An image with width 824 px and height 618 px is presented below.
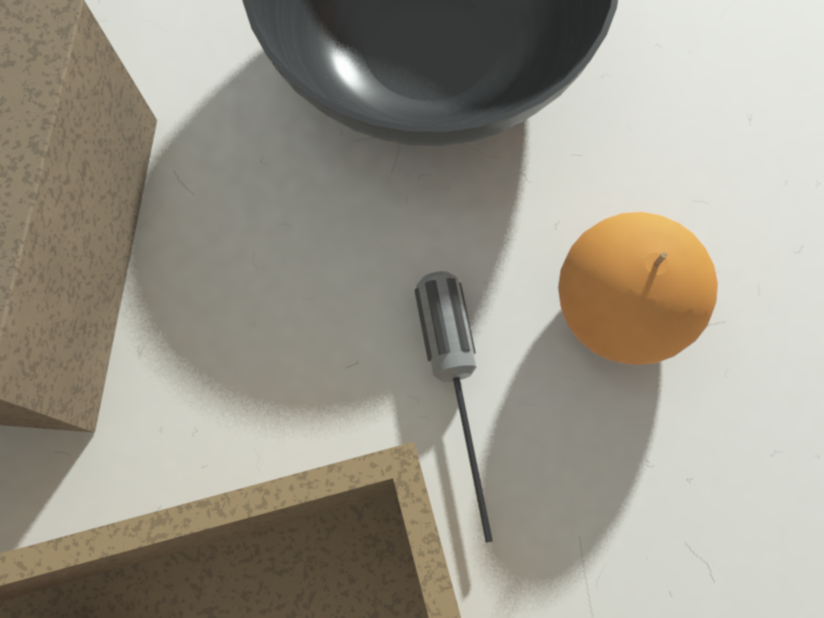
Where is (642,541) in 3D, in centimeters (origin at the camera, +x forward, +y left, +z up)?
(34.0, -10.2, -10.3)

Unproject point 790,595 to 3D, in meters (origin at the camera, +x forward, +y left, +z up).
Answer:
(0.333, -0.164, -0.125)

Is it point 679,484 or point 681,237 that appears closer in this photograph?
point 681,237

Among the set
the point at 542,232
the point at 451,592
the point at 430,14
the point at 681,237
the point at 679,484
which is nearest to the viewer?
the point at 451,592

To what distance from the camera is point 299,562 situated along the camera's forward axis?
335 millimetres

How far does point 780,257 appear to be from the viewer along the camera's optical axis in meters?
0.38

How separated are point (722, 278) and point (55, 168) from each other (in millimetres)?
305

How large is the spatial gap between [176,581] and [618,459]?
204 mm

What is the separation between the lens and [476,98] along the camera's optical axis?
40.0cm

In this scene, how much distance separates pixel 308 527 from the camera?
33.9 centimetres

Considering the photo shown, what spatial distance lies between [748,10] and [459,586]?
1.119ft

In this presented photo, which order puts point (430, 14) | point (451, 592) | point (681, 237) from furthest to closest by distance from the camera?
point (430, 14) → point (681, 237) → point (451, 592)

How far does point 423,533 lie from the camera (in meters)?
0.27

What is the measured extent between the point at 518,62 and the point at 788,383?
209mm

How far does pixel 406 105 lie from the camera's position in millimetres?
400

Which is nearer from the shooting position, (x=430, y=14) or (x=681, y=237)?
(x=681, y=237)

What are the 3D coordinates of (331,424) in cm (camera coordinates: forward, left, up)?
(35.6, 3.8, -5.4)

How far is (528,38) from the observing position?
40.6cm

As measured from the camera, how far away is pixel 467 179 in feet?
1.29

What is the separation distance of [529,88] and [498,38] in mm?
45

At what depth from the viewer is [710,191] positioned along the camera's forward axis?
39.0 cm

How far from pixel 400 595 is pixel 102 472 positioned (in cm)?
14.6
